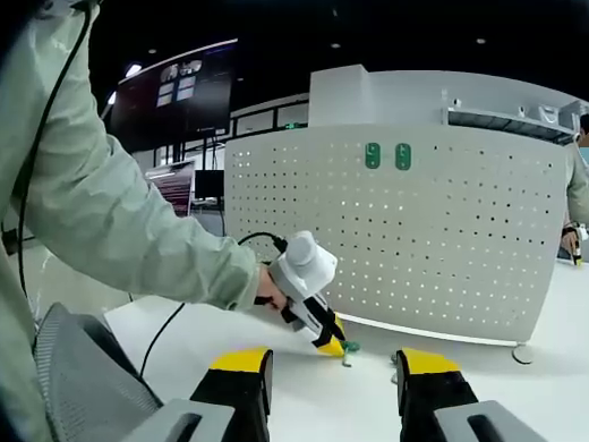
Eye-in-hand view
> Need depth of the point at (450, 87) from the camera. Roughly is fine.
208 cm
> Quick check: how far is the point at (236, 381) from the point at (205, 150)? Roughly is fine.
573 cm
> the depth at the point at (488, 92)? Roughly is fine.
182 cm
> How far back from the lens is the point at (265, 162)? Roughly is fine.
50 cm
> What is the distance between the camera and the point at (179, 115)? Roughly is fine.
68 cm
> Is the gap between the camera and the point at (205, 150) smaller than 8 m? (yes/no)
Yes
